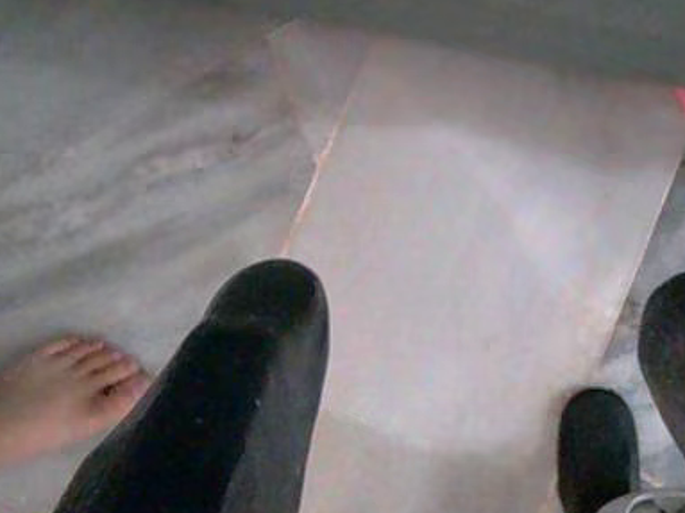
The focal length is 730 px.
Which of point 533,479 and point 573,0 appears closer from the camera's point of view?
point 573,0

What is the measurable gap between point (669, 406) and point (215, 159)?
0.658 meters

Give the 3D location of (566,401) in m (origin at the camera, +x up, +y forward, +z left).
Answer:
(-0.131, 0.636, -0.201)

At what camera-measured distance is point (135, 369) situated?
2.352 ft

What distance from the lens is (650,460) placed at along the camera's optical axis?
2.036 ft

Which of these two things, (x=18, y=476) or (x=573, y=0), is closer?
(x=573, y=0)

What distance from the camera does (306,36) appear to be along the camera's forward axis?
70.6 centimetres

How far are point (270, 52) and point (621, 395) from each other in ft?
1.519

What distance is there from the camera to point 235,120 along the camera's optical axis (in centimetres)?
72.0

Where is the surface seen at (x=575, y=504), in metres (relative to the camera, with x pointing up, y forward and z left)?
(-0.193, 0.547, -0.180)

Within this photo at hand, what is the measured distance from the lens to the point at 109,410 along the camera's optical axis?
699 millimetres

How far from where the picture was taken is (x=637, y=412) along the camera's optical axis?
0.625 m

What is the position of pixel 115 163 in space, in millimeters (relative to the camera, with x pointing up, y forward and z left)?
(94, 759, 225)

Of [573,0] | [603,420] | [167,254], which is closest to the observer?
[573,0]

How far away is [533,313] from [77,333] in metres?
0.440

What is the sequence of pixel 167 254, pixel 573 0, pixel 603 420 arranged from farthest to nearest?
pixel 167 254 → pixel 603 420 → pixel 573 0

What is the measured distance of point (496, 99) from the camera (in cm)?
66.2

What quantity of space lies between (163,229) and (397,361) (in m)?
0.264

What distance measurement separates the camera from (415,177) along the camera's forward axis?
26.59 inches

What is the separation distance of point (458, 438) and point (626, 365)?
0.549 feet

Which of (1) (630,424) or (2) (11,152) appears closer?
(1) (630,424)

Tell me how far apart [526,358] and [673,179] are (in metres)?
0.211

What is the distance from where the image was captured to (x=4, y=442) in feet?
2.230
